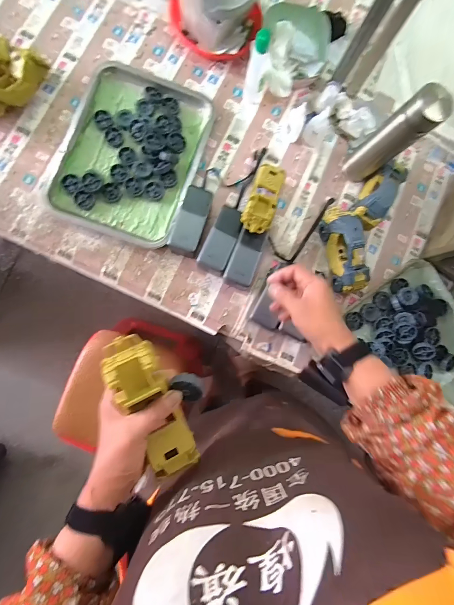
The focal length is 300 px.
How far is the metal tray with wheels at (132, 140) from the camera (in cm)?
60.3
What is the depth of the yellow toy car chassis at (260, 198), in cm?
57.8
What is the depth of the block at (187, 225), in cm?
58.1
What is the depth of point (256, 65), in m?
0.558
